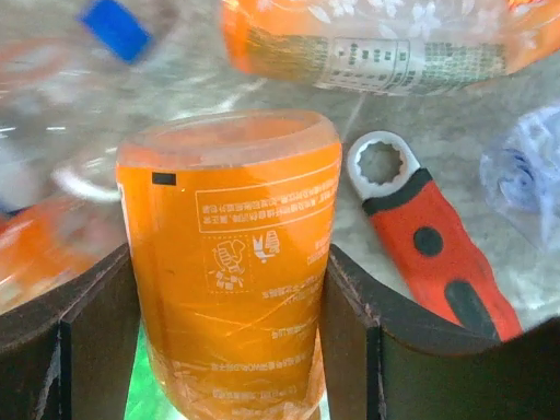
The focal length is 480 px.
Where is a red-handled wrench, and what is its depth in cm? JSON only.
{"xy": [441, 261], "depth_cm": 21.1}
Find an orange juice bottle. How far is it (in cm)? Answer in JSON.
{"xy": [228, 176], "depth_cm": 10.0}
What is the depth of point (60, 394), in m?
0.08
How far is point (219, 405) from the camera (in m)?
0.12
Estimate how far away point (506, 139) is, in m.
0.20
